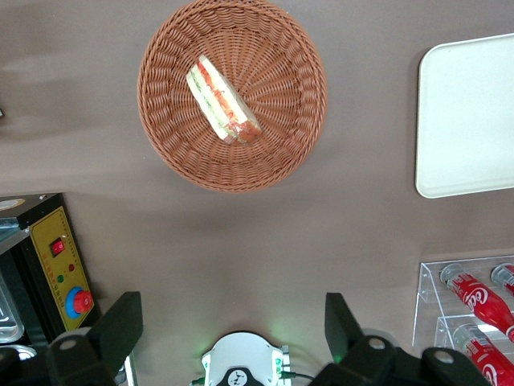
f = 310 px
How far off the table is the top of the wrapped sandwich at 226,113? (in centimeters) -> Its top is 12.9 cm up.
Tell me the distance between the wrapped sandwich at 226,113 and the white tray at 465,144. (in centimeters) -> approx 43.7 cm
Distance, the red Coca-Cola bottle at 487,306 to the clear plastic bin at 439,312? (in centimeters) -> Best guess: 17.2 cm.
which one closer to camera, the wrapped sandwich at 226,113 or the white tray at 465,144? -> The wrapped sandwich, I think.
